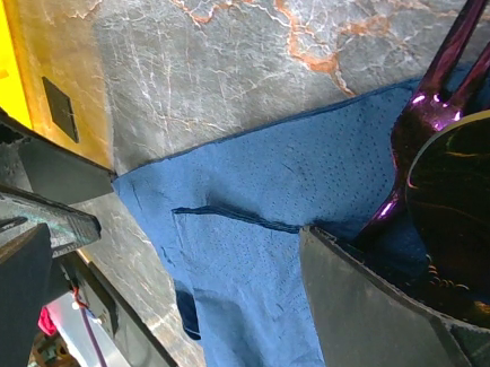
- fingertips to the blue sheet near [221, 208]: 3.8cm.
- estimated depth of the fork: 9.4cm.
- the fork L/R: Right.
